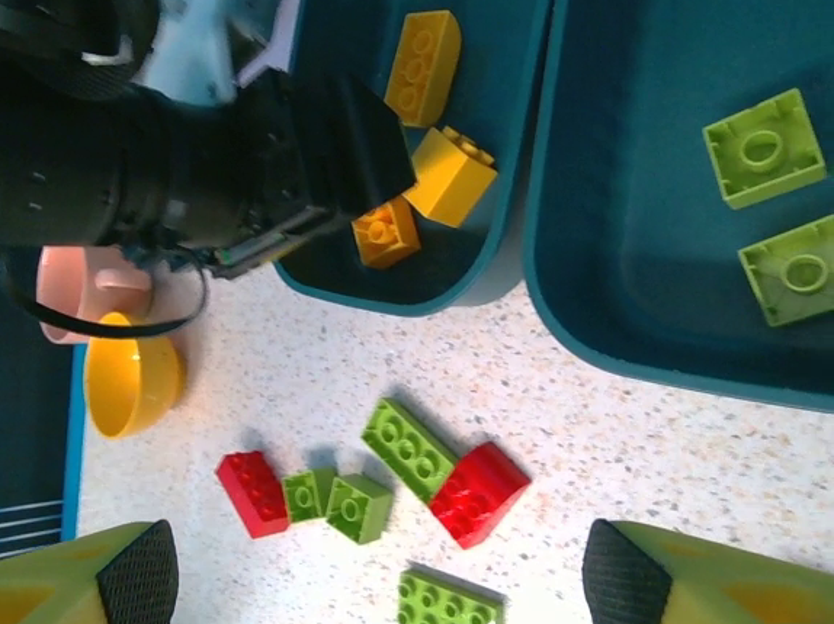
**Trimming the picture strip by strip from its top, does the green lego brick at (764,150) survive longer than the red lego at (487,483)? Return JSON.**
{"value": "no"}

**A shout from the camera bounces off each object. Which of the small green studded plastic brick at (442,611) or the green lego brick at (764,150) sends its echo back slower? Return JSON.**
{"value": "the small green studded plastic brick"}

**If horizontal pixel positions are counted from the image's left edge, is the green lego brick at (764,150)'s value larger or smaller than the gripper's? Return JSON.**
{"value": "larger"}

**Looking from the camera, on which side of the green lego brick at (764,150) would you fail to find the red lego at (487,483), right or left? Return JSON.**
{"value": "right"}

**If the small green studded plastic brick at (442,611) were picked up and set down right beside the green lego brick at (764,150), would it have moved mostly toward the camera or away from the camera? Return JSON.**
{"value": "toward the camera"}

